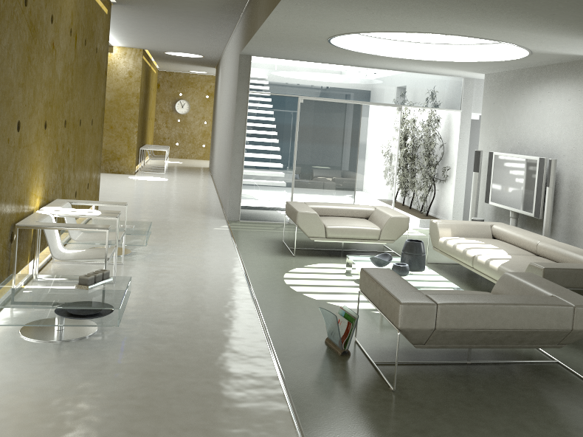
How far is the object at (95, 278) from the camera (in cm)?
499.9
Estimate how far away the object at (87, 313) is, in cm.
465.5
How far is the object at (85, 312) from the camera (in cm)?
465.5
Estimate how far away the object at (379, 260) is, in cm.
698.2
